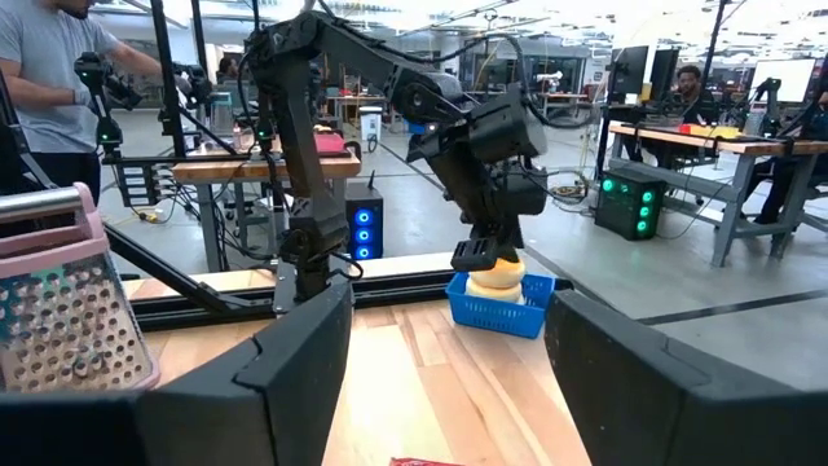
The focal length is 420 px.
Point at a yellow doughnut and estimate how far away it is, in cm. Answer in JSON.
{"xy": [507, 272], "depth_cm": 61.1}
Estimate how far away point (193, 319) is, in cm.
63.1
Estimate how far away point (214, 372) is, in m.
0.061
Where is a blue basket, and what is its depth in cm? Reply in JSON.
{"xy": [507, 317], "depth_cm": 61.0}
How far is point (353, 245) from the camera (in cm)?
271.2
